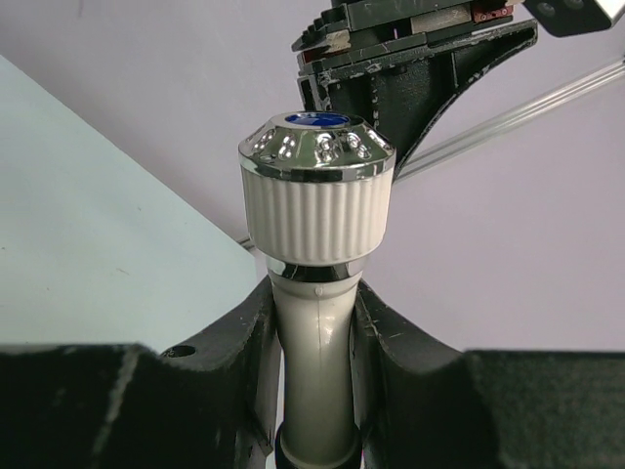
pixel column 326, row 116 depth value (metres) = 0.11
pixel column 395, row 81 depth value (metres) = 0.18
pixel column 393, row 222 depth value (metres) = 0.87
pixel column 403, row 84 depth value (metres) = 0.18
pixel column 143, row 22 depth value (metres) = 0.59
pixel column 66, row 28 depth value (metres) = 0.57
